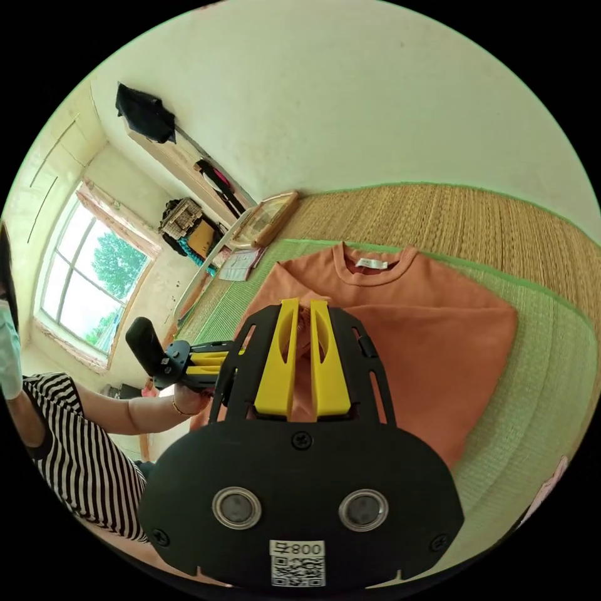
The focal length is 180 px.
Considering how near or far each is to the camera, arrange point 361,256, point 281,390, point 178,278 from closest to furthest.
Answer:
point 281,390, point 361,256, point 178,278

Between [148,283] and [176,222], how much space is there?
4.528ft

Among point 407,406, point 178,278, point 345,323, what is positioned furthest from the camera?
point 178,278

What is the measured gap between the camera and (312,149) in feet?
1.60

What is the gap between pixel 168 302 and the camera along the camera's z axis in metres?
2.62

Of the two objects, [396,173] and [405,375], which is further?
[396,173]

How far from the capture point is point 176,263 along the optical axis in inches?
97.14

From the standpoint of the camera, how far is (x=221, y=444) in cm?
4.1

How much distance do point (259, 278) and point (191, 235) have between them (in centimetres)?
201.2

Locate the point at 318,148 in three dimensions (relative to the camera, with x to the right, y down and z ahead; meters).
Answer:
(0.051, -0.547, 0.471)

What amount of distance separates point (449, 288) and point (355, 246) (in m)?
0.25

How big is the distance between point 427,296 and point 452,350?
102mm

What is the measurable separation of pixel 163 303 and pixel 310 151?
3325mm

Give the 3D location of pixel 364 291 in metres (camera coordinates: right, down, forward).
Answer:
(0.122, -0.026, 0.343)

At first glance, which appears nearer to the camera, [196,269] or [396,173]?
[396,173]

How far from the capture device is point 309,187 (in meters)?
0.69

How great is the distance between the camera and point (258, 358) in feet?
0.25

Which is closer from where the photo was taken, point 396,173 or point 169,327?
point 396,173

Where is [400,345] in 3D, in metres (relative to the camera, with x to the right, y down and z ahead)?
(0.153, 0.064, 0.247)

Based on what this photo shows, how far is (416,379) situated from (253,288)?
1.852 feet

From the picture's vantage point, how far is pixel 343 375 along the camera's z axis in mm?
70

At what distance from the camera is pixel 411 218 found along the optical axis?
35.4 centimetres

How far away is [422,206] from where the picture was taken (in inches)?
13.58
